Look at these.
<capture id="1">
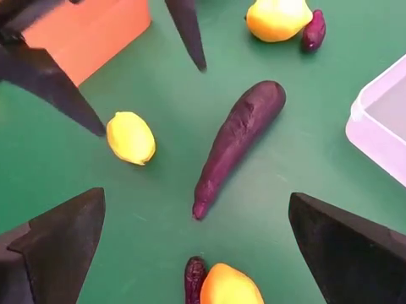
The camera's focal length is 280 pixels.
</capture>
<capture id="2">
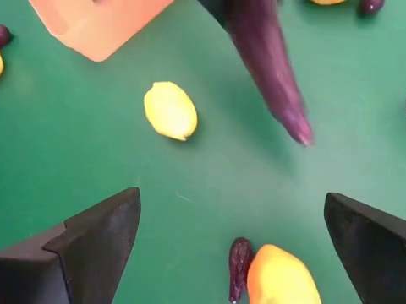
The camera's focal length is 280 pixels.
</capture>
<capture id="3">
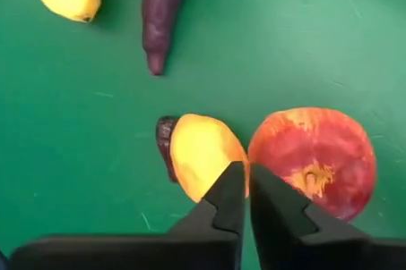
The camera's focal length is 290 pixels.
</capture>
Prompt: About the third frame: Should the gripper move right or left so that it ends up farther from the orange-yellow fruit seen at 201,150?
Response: Right

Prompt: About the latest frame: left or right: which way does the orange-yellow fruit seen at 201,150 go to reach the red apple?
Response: Right

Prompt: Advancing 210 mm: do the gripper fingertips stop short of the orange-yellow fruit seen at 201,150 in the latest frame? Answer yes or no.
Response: No

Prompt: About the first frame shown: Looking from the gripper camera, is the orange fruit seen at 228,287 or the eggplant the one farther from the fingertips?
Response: The eggplant

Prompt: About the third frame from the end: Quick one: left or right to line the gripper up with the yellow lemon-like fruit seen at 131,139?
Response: Left

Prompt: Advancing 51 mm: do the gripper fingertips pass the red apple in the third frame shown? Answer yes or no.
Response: Yes

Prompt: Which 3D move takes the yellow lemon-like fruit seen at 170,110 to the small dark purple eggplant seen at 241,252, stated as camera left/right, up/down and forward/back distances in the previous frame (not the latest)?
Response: 68 mm right / 133 mm down / 23 mm back

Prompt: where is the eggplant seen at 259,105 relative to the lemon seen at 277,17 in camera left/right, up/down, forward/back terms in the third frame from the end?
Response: 28 mm left / 102 mm down / 24 mm back

